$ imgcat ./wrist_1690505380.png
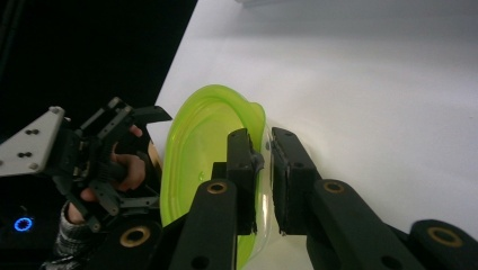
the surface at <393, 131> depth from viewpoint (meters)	0.124
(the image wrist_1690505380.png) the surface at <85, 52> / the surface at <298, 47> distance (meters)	1.024
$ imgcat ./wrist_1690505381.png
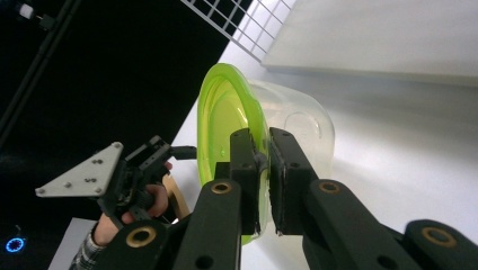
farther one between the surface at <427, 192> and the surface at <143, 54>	surface at <143, 54>
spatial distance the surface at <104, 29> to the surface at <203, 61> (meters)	0.436
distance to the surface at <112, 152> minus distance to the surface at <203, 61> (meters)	-0.923
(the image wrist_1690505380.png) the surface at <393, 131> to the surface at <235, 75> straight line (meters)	0.179
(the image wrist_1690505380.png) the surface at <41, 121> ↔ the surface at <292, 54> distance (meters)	0.231
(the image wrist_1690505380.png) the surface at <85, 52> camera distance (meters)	0.951
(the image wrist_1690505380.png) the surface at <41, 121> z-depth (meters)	0.221
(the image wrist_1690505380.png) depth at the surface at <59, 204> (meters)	1.121
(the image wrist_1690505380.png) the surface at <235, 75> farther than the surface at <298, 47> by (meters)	0.071
